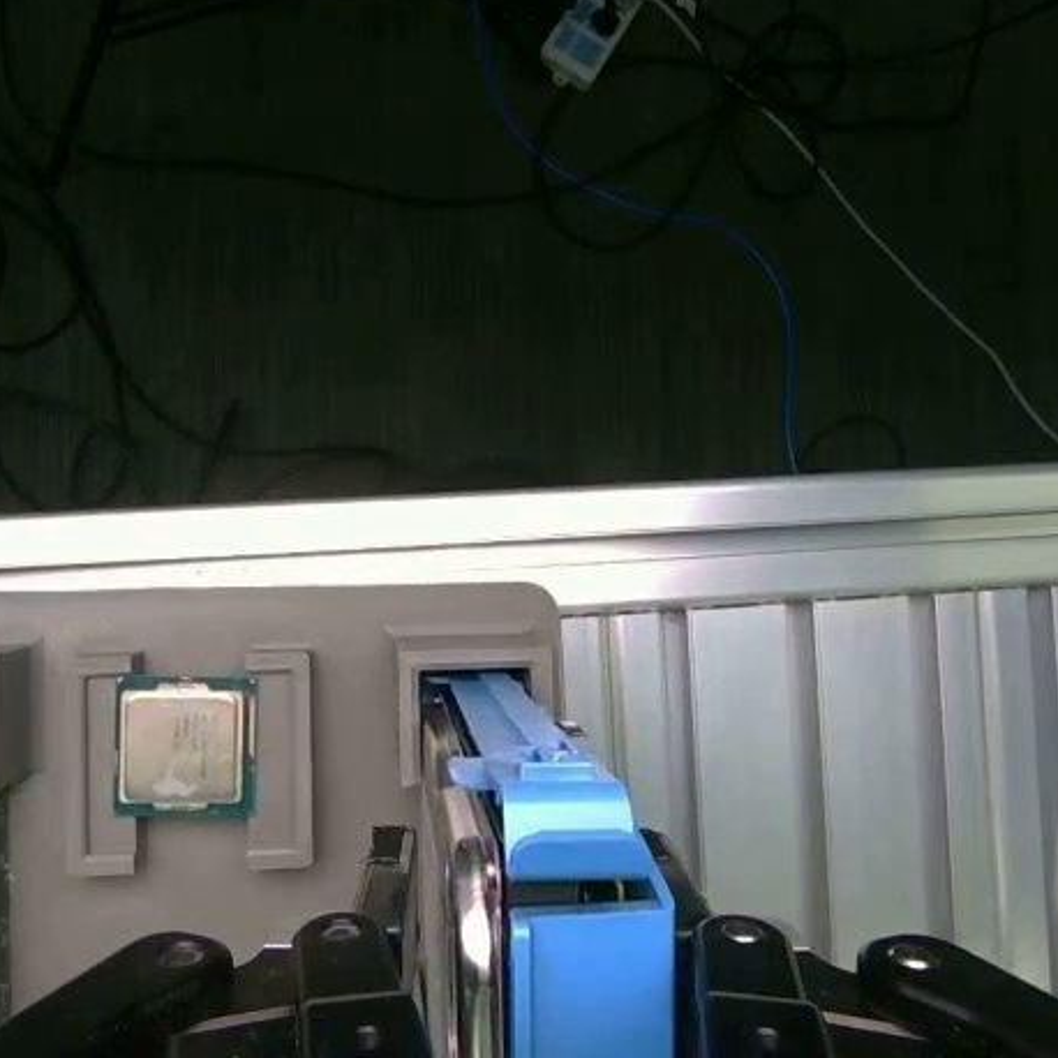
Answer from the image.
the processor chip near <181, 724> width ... 3.5 cm
